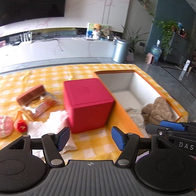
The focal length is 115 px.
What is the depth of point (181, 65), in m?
2.735
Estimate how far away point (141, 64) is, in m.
2.052
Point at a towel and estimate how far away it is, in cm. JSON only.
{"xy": [157, 111], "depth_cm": 33.8}
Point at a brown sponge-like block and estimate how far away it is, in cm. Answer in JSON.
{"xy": [31, 94], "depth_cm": 36.9}
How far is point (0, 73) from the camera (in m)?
1.280
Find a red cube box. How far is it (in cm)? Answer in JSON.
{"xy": [87, 105], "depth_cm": 27.5}
